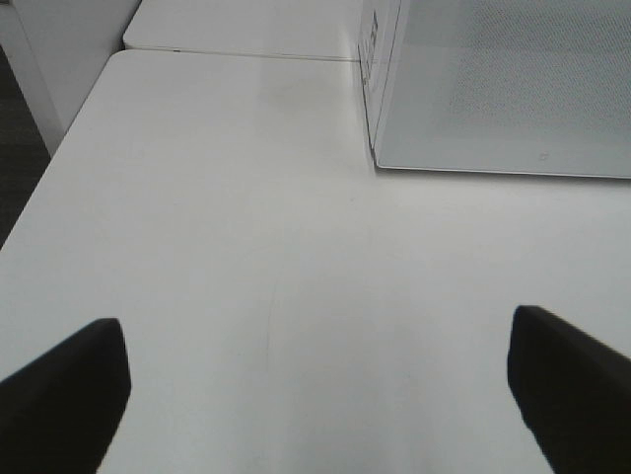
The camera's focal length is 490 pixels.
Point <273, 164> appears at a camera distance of 52 cm.
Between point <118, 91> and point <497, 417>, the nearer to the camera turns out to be point <497, 417>.
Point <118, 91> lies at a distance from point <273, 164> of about 23 cm.
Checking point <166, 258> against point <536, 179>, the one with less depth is point <166, 258>.
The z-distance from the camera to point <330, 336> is 39 cm.
